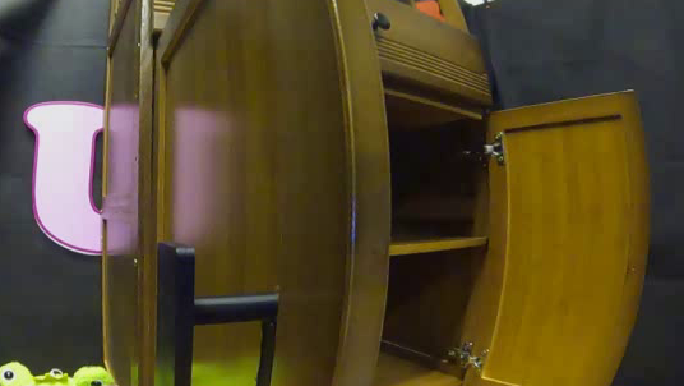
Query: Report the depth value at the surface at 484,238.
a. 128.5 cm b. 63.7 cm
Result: b. 63.7 cm
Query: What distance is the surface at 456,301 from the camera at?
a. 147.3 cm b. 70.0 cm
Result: b. 70.0 cm
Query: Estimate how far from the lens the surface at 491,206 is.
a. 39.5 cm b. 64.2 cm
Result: b. 64.2 cm
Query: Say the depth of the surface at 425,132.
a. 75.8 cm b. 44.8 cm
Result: a. 75.8 cm
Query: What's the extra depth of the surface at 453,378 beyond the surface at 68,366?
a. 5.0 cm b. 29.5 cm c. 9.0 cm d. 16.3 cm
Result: d. 16.3 cm
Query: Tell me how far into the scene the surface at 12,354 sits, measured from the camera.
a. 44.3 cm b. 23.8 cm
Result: a. 44.3 cm
